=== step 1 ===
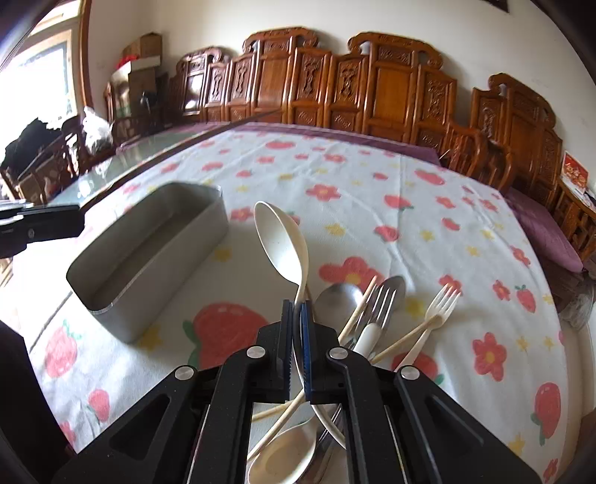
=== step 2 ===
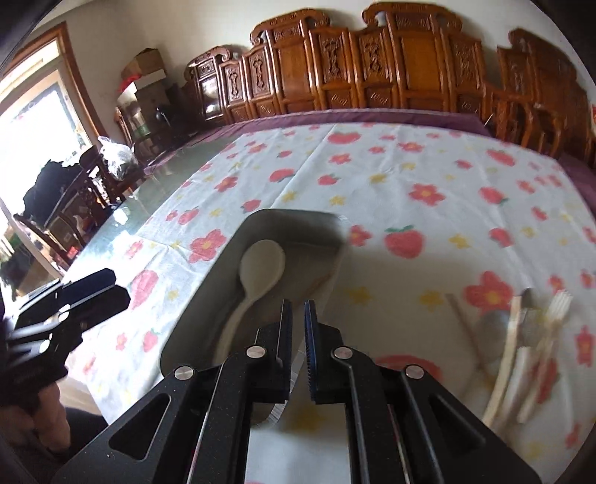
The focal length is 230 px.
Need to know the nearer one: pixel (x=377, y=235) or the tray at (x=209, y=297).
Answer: tray at (x=209, y=297)
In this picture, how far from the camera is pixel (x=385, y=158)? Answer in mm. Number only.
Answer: 387
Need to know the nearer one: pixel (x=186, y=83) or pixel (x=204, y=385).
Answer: pixel (x=204, y=385)
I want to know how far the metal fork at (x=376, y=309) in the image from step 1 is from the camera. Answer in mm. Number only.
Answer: 191
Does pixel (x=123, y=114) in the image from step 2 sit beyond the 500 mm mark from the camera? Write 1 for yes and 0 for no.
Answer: 1
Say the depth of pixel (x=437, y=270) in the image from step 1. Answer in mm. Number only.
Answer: 244
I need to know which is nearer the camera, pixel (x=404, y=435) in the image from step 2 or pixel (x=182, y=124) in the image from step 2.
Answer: pixel (x=404, y=435) in the image from step 2
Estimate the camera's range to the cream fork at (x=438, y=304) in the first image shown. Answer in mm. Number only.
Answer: 198
